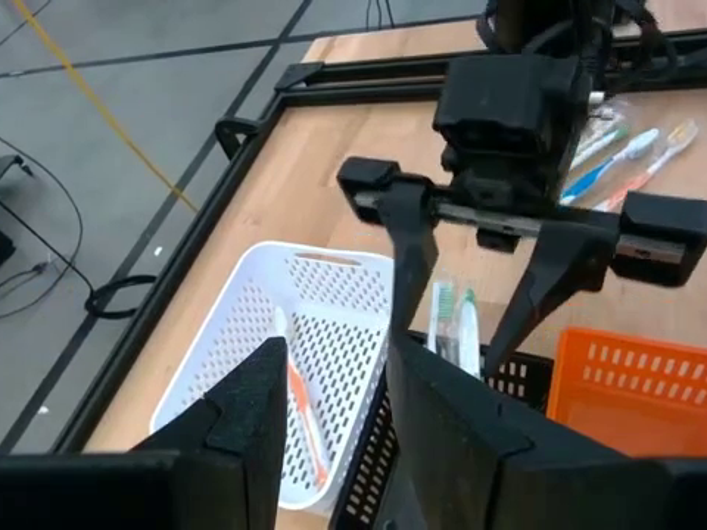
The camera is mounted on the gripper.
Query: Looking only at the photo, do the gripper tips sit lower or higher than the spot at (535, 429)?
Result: Higher.
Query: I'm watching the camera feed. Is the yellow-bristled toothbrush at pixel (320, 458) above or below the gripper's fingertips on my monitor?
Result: Below.
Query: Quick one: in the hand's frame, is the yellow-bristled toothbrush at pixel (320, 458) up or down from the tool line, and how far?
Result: Down: 0.211 metres.
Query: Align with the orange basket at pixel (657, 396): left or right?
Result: Right.
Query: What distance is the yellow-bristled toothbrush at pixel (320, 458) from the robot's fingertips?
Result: 0.293 metres.
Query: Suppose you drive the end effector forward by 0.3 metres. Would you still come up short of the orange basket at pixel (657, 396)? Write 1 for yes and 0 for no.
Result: 0
